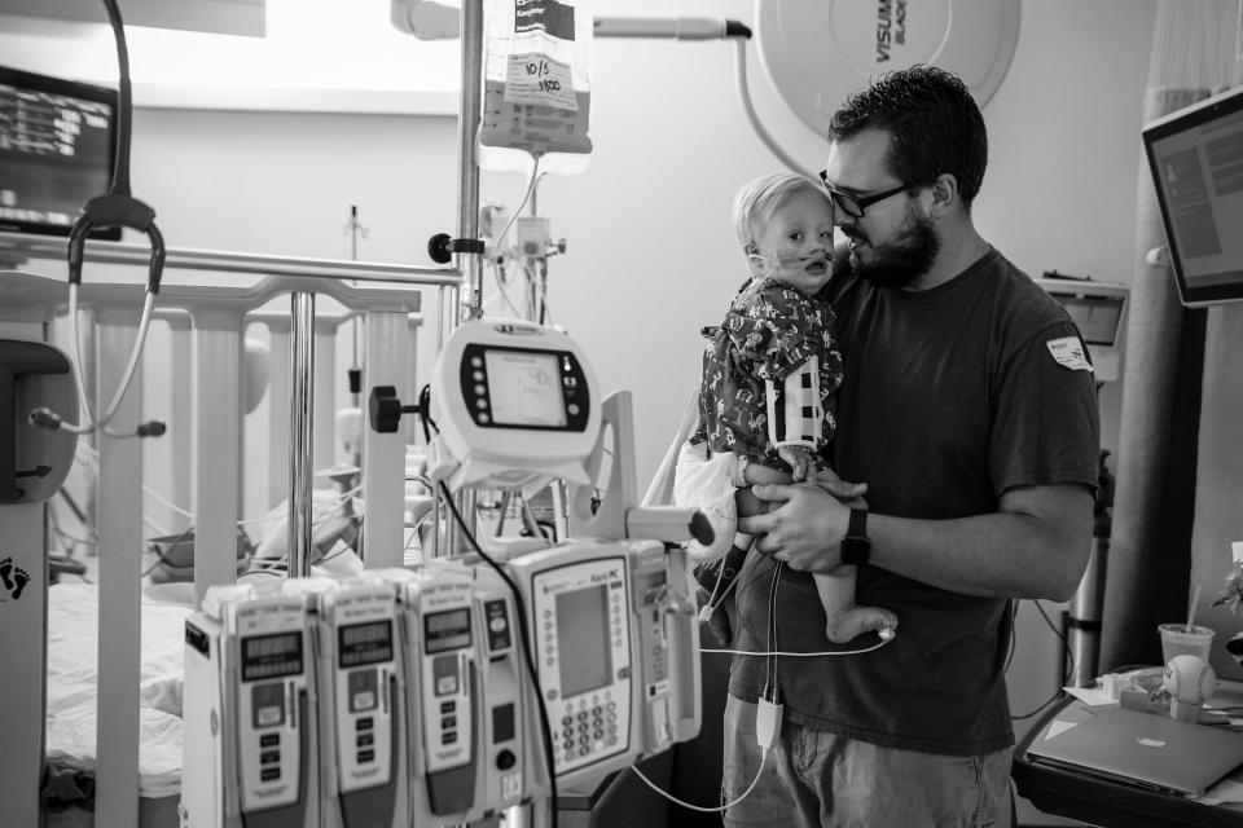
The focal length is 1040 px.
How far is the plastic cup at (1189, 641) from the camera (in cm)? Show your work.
Endpoints: (1158, 635), (1214, 635)
Physical span ≈ 11.6 cm
Apparent span = 1214 - 1158 = 56 px
Distance = focal length * physical span / apparent span = 1040 * 11.6 / 56 = 215.4 cm
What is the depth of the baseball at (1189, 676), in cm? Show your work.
Endpoints: (1163, 679), (1215, 679)
Physical span ≈ 10.0 cm
Apparent span = 1215 - 1163 = 52 px
Distance = focal length * physical span / apparent span = 1040 * 10.0 / 52 = 200.0 cm
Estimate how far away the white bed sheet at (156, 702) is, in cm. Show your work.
Endpoints: (142, 596), (144, 797)
Physical span ≈ 36.3 cm
Apparent span = sqrt((144 - 142)^2 + (797 - 596)^2) = 201 px
Distance = focal length * physical span / apparent span = 1040 * 36.3 / 201 = 187.8 cm
